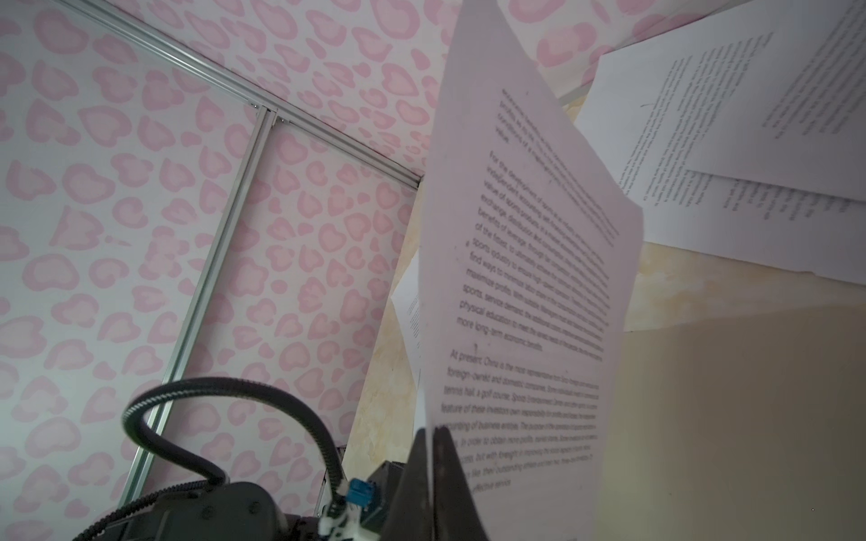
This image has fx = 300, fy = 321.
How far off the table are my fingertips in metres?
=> ~0.234 meters
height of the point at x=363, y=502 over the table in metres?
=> ~0.188 meters
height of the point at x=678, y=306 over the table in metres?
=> ~0.000 meters
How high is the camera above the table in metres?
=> ~0.292 meters
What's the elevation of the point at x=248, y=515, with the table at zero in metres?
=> ~0.255 meters
